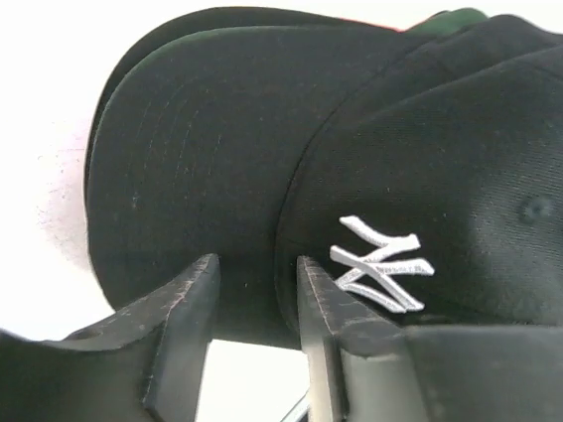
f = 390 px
Taking depth into account, pixel (35, 66) and pixel (152, 64) are 2.8 inches apart.
The estimated depth of the white NY logo near (382, 267) from the camera is 5.1 inches.
The camera is separated from pixel (558, 218) by 4.7 inches.
